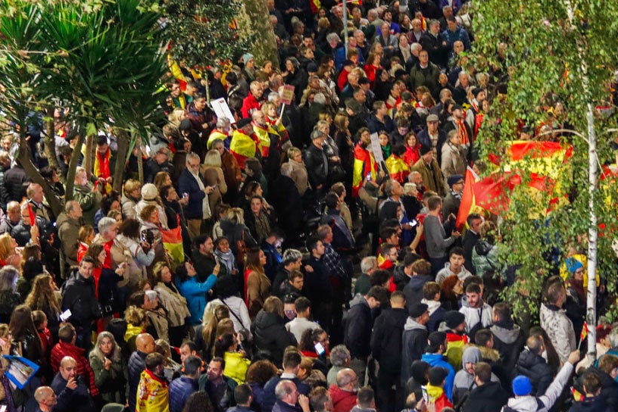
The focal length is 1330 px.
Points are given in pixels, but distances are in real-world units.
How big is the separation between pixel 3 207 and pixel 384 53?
8.14m

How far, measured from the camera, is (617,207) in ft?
37.7

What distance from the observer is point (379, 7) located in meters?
25.4

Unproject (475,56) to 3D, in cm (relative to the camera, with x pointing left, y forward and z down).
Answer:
(-146, 1158, -131)

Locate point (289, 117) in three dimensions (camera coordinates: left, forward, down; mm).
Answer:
(268, 18728, -1237)

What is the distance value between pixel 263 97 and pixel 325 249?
5.32 metres

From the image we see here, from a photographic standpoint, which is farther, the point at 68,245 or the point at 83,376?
the point at 68,245

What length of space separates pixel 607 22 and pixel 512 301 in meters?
2.67

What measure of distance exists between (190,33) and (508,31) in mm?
10226

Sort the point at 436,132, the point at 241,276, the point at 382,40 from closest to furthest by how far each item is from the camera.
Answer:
the point at 241,276 < the point at 436,132 < the point at 382,40

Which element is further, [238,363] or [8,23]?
[8,23]

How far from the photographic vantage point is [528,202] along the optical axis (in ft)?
38.0

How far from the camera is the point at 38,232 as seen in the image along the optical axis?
14533 millimetres

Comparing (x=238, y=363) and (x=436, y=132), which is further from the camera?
(x=436, y=132)

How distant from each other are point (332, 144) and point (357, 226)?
1.18m

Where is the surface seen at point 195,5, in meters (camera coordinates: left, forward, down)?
(1.80, 21.39, -3.19)

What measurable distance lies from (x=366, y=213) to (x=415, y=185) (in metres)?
0.79

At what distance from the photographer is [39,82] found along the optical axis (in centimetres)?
1528

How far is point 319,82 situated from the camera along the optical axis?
1951cm

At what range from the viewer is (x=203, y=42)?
2096cm

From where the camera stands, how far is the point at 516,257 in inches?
457

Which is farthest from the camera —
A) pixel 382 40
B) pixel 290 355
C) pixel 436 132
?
pixel 382 40

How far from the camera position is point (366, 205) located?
1683 centimetres
